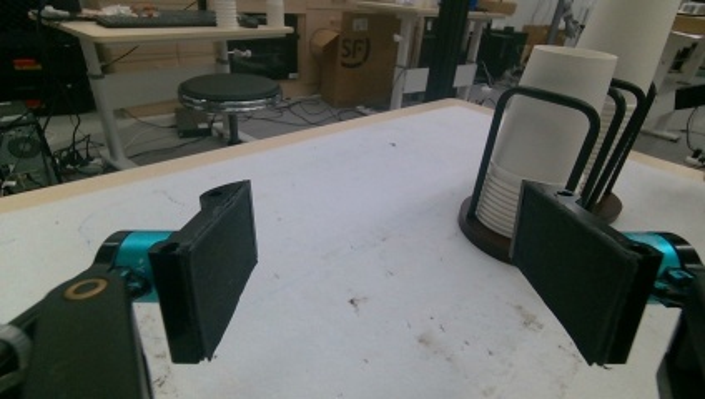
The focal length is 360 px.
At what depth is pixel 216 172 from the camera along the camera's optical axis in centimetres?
38.0

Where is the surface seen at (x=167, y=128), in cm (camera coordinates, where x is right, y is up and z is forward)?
(-108.4, 41.3, 209.9)

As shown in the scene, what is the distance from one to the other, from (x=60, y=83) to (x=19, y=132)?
3.124 ft

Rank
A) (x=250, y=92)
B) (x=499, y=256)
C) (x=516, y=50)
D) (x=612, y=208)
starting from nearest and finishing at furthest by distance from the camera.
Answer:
(x=499, y=256), (x=612, y=208), (x=250, y=92), (x=516, y=50)

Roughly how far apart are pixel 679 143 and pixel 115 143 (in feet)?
11.593

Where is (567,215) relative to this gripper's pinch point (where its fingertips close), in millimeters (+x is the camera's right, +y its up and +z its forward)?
(39, 4, -33)

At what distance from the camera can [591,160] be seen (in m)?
0.321

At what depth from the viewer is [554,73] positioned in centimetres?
24.2

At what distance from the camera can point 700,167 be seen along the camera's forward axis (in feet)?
7.194

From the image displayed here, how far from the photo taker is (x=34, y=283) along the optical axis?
0.232m

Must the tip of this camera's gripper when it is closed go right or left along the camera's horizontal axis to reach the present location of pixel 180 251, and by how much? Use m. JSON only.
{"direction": "left", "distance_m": 0.042}

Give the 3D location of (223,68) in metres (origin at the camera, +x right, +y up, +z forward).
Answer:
(-0.643, 0.651, 1.793)

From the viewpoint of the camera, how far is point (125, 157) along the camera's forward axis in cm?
158.6

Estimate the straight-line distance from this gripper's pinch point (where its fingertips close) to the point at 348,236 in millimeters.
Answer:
189

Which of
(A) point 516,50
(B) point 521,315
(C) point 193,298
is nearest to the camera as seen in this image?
(C) point 193,298

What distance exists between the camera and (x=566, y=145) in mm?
253

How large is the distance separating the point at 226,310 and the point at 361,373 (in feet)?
0.444

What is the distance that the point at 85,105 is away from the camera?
2035mm

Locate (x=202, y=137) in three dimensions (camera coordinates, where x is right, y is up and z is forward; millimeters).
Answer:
(-850, 352, 2033)

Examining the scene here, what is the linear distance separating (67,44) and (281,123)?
117.2 centimetres

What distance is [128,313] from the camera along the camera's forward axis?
2.31 inches

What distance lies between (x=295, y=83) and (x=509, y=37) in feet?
7.180

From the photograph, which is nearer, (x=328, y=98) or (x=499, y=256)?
(x=499, y=256)

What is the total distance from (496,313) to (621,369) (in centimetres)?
7.2

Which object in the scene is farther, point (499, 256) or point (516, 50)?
point (516, 50)

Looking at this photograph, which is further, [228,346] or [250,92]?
[250,92]

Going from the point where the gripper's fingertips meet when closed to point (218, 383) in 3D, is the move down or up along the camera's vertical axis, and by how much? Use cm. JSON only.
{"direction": "down", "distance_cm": 8.7}
